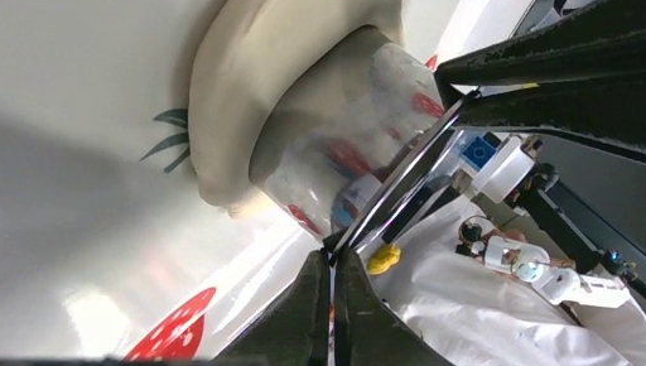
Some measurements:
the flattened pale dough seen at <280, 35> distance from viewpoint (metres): 0.101
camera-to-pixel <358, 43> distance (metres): 0.129
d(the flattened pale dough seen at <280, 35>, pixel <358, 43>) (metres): 0.032
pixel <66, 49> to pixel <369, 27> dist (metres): 0.078
